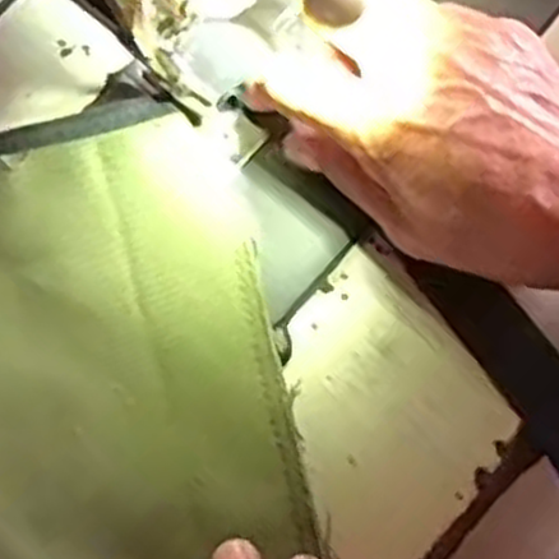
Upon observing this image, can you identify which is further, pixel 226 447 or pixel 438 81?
pixel 226 447

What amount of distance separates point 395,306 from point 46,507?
134 mm

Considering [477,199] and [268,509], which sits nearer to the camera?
[477,199]

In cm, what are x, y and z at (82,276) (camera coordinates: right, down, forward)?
(-7.0, -0.2, 36.5)

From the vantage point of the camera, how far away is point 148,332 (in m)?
0.356

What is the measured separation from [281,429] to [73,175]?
0.124 metres

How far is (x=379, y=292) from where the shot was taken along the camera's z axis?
0.346 m

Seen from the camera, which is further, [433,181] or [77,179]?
[77,179]

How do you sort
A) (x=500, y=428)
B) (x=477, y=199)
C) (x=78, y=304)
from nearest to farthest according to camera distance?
(x=477, y=199) → (x=500, y=428) → (x=78, y=304)

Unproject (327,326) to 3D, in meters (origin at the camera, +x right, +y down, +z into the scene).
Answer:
(0.018, 0.016, 0.348)

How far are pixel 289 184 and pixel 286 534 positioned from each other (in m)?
0.125

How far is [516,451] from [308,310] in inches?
3.47

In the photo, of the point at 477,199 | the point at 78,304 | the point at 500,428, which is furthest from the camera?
the point at 78,304

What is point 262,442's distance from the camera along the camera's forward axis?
1.118ft

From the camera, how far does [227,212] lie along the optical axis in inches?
14.32

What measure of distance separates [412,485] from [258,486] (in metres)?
0.052

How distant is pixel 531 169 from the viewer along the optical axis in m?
0.282

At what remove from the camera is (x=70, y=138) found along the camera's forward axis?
379 mm

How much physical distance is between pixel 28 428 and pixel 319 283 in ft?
0.363

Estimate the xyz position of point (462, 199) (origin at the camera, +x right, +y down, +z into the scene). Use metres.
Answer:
(0.055, -0.024, 0.288)

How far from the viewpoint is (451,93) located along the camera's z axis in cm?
29.1

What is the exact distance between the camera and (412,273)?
0.345 metres

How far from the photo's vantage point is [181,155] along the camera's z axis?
37.1cm
